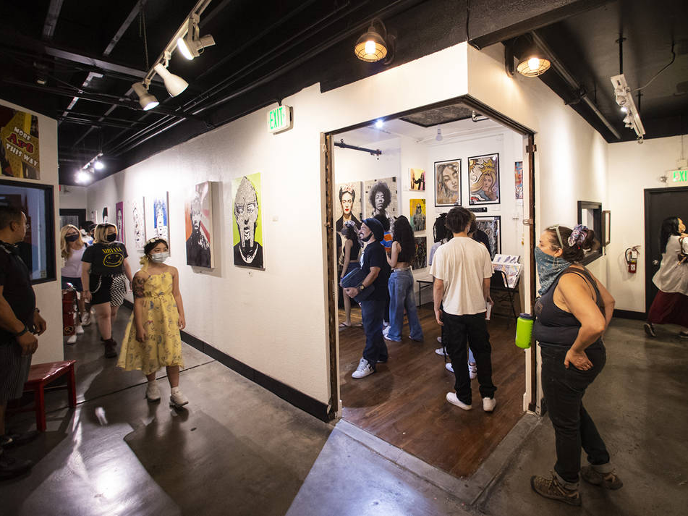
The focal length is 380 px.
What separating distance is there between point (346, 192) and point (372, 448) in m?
3.30

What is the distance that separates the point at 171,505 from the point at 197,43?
2.88m

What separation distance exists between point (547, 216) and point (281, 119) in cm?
248

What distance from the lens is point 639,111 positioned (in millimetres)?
5377

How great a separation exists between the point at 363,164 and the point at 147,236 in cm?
410

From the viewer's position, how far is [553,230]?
2182 mm

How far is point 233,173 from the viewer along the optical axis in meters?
4.15

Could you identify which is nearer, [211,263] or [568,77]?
[568,77]

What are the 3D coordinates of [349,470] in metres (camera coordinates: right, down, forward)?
(0.04, 1.41, 2.51)

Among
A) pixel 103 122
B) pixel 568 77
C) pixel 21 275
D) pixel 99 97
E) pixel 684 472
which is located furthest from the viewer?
pixel 103 122

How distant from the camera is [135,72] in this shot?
389 centimetres

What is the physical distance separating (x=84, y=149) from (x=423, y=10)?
8.42m

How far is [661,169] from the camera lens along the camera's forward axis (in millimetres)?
5677

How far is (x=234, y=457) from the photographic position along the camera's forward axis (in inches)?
108

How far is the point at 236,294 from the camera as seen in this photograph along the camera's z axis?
4.27 meters

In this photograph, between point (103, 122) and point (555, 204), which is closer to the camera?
point (555, 204)

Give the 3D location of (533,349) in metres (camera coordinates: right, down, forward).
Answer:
(1.56, 0.76, 3.03)

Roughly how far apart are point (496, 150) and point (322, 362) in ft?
15.8

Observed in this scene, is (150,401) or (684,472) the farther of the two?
(150,401)

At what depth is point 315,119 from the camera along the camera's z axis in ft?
10.2

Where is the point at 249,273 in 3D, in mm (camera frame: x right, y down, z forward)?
(-959, 165, 3994)

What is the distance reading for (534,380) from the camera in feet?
10.1

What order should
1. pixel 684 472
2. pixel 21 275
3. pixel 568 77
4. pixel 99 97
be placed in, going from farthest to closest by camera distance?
pixel 99 97
pixel 568 77
pixel 21 275
pixel 684 472
